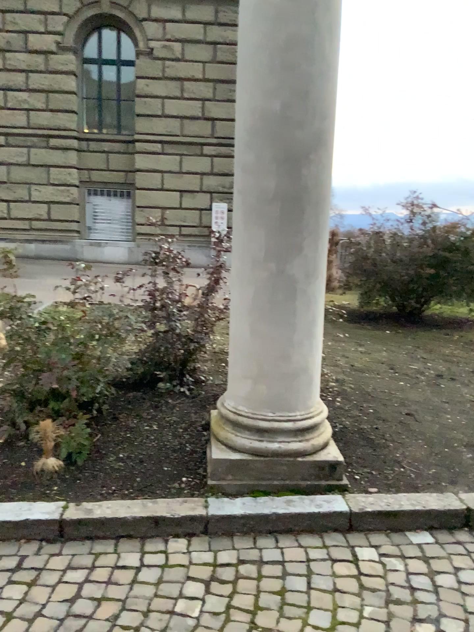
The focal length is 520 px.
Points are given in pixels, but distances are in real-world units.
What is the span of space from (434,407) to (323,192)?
201 cm

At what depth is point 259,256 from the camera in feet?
8.82

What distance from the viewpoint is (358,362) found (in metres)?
4.84

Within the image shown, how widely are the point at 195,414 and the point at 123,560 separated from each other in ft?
4.37

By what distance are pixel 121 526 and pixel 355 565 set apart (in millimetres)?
1103

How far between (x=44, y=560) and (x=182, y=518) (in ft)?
2.11

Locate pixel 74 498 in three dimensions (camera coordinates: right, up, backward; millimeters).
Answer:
(-819, -959, -2639)

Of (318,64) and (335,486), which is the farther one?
(335,486)

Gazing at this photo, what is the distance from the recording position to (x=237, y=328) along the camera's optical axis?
2.81m

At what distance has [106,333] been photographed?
312 cm

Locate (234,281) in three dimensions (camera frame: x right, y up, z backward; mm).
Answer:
(-8, 146, -2768)

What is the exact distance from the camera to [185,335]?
399cm

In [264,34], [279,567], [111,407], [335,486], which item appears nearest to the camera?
[279,567]

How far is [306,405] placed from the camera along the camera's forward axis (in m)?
2.88

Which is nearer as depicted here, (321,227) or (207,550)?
(207,550)

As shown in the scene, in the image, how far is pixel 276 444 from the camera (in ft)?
9.11

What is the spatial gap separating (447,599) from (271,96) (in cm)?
237

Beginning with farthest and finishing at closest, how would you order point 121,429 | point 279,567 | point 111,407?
point 111,407 > point 121,429 > point 279,567

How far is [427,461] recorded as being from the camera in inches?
121

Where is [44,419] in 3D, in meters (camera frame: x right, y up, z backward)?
(-1.16, -0.67, -3.15)

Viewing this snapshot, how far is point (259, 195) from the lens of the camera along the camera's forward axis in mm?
2652

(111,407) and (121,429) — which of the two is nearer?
(121,429)

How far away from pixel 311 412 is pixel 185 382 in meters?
1.32
